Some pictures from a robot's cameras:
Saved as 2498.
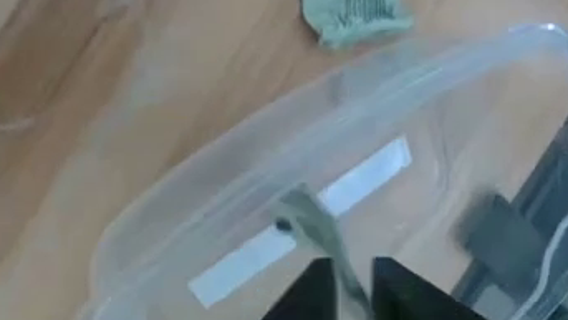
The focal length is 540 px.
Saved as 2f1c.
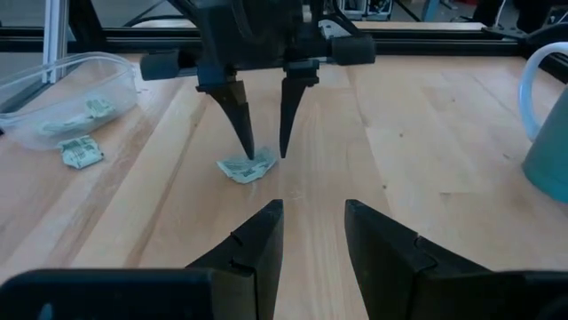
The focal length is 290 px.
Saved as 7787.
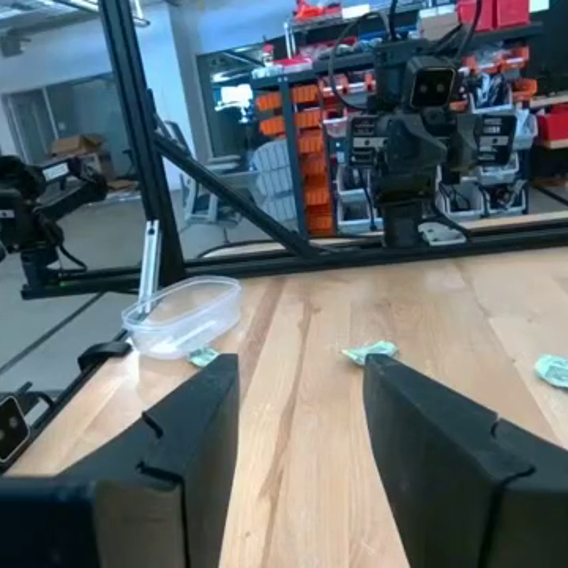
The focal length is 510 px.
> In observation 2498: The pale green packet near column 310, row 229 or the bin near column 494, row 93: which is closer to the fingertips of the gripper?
the pale green packet
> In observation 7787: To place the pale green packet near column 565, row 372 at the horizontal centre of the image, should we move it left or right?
left
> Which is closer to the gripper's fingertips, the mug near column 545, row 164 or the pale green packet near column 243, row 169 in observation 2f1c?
the pale green packet
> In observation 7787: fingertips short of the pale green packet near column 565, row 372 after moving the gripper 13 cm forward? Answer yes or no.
yes
